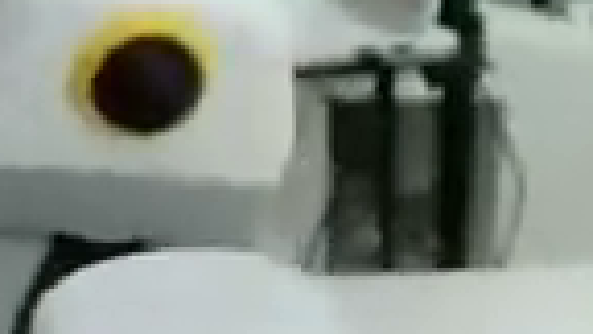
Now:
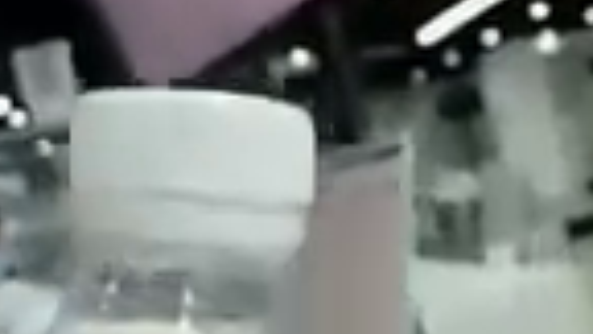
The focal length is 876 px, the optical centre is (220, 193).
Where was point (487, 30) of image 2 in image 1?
out of view
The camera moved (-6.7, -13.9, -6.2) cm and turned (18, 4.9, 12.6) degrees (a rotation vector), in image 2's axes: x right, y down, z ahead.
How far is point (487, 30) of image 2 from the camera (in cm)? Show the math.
Same point in image 1: out of view, so can't triangulate
Depth: about 501.6 cm
